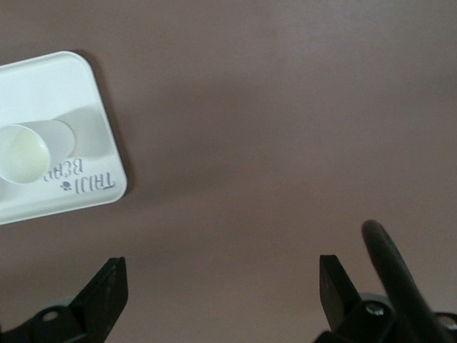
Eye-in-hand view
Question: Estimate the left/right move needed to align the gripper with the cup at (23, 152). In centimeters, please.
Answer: I'd say 27.7 centimeters left.

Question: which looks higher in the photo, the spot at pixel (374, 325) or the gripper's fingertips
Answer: The gripper's fingertips are higher in the photo.

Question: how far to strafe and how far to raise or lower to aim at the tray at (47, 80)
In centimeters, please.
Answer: 25.6 centimeters left and 11.0 centimeters up, then it's aligned.

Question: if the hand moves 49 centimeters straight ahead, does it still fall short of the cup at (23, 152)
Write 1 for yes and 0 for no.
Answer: 0

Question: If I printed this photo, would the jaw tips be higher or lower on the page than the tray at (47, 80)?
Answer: In the photo, the jaw tips appear lower than the tray at (47, 80).

